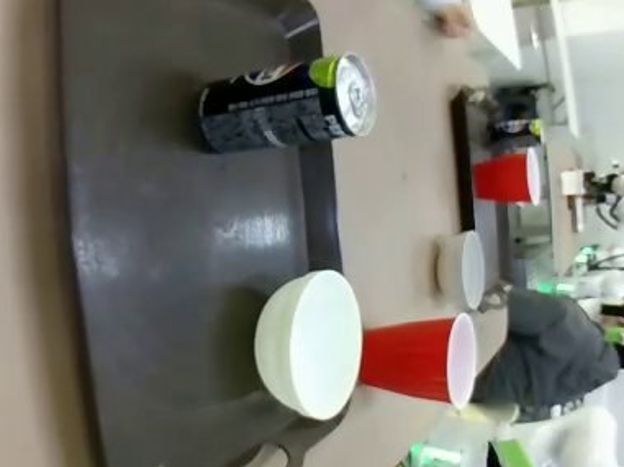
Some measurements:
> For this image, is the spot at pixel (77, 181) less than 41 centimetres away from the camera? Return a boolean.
True
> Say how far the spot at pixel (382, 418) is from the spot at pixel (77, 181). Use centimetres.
Around 43.6 centimetres, point to point.
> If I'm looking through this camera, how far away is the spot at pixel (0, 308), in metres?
Estimated at 0.279 metres.
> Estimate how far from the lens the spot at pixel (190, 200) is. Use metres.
About 0.412 metres from the camera.
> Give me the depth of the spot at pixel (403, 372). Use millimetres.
Depth: 524 millimetres.
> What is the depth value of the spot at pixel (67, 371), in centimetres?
31.3 centimetres from the camera.
